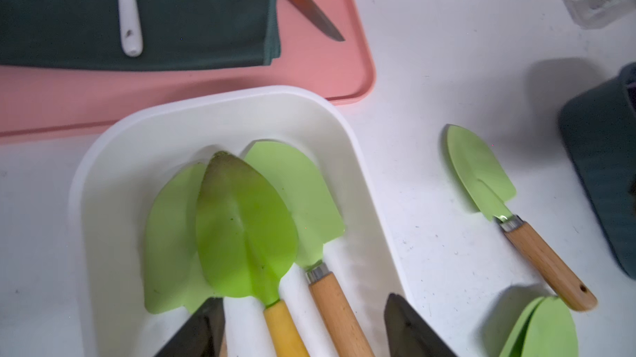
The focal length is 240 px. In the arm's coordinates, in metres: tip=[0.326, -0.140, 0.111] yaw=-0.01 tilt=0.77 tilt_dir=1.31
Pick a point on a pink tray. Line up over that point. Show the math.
Pink tray: pixel (31, 103)
Spot straight below the gripper: (278, 276)
Gap right in the image ~ -0.189 m
Gap up in the image ~ 0.119 m
Image right, in the arm's axes = (cos(yaw), sin(yaw)) = (cos(-0.01), sin(-0.01)) = (1.000, -0.010)
Image up, in the arm's axes = (-sin(yaw), cos(yaw)) = (0.010, 1.000)
Move = gap right * image right + gap up * image up = -0.189 * (1.000, -0.010) + 0.119 * (0.010, 1.000) = (-0.188, 0.121) m
Goal = tip + move = (0.326, -0.140) + (-0.188, 0.121) = (0.138, -0.019) m
Distance to move = sqrt((-0.188)**2 + 0.121**2) = 0.224 m
Already lined up (within 0.02 m)? 0.224 >= 0.02, so no
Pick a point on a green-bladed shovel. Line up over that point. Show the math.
Green-bladed shovel: pixel (480, 172)
Spot straight below the gripper: (278, 276)
Gap right in the image ~ 0.221 m
Gap up in the image ~ 0.092 m
Image right, in the arm's axes = (cos(yaw), sin(yaw)) = (cos(-0.01), sin(-0.01)) = (1.000, -0.010)
Image up, in the arm's axes = (-sin(yaw), cos(yaw)) = (0.010, 1.000)
Move = gap right * image right + gap up * image up = 0.221 * (1.000, -0.010) + 0.092 * (0.010, 1.000) = (0.222, 0.090) m
Goal = tip + move = (0.326, -0.140) + (0.222, 0.090) = (0.548, -0.050) m
Distance to move = sqrt(0.222**2 + 0.090**2) = 0.240 m
Already lined up (within 0.02 m)? 0.240 >= 0.02, so no
